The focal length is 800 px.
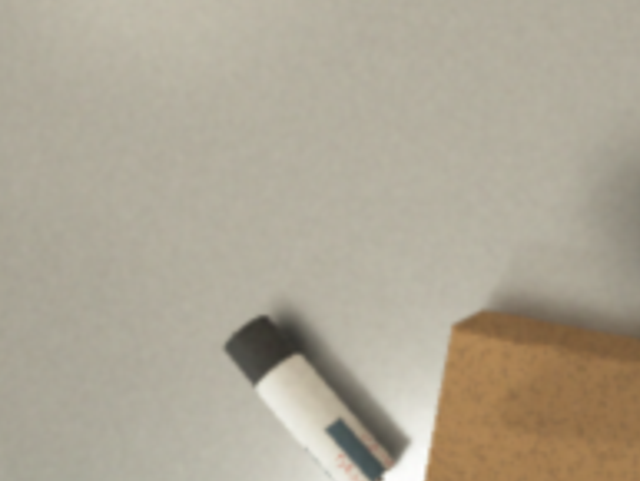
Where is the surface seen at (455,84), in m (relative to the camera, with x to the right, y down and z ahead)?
(0.032, -0.037, 0.184)

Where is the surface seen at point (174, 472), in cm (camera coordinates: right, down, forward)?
(-4.2, 6.8, 22.2)

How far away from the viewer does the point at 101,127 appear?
229mm

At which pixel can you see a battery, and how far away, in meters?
(310, 406), 0.188 meters

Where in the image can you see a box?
[562,449]

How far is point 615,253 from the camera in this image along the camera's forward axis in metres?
0.170

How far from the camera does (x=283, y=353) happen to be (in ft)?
0.636

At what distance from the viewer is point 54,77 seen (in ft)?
0.779

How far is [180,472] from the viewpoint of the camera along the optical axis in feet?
0.726

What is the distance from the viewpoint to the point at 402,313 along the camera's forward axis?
0.192 m

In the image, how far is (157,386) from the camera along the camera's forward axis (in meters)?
0.223

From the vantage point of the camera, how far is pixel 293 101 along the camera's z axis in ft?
0.664
